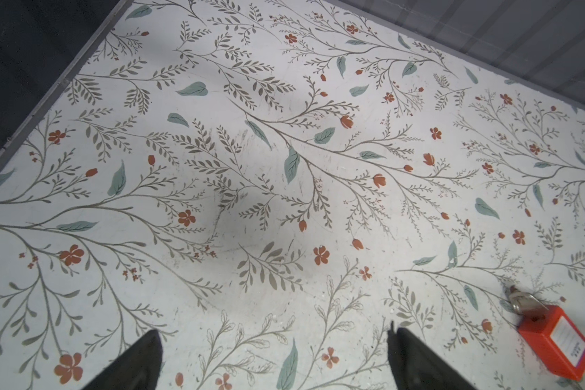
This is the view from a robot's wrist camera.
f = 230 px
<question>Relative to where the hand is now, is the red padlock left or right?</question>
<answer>right</answer>
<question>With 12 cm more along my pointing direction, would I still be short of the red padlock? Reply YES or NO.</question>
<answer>NO</answer>
